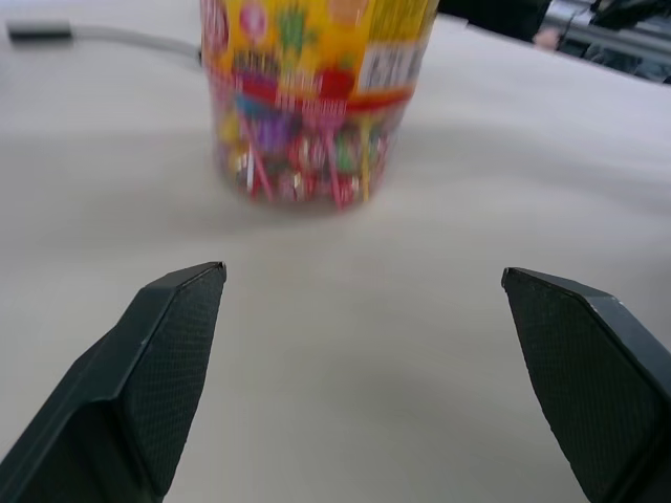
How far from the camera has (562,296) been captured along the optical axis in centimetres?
7.8

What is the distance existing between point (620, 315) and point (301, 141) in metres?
0.22

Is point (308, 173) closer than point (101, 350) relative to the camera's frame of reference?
No

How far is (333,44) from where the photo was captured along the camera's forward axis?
0.22m

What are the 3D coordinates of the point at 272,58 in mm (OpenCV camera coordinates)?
(-35, -108, 227)

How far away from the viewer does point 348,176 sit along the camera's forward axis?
0.891 ft

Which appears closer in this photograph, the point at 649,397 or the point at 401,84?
the point at 649,397

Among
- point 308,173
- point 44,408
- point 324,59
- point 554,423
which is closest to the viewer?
point 44,408

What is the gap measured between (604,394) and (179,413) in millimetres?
72

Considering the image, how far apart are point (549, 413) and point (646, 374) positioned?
2.6 centimetres

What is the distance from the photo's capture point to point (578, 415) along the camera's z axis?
7.2 centimetres

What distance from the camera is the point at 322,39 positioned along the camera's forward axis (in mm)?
215

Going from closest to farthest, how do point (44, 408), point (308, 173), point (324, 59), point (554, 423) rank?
point (44, 408)
point (554, 423)
point (324, 59)
point (308, 173)

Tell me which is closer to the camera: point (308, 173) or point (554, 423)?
point (554, 423)

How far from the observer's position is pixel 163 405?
0.07 meters

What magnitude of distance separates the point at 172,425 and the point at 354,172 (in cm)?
22.0

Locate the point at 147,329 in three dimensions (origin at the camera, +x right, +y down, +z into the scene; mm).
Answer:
(-30, 12, 65)

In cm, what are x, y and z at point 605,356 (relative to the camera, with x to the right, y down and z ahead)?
(4.4, 1.7, 6.6)

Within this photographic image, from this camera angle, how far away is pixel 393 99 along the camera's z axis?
241 mm

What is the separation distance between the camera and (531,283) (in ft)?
0.30

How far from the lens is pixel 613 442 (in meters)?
0.06

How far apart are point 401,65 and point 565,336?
191 mm

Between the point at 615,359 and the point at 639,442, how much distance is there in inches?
0.47
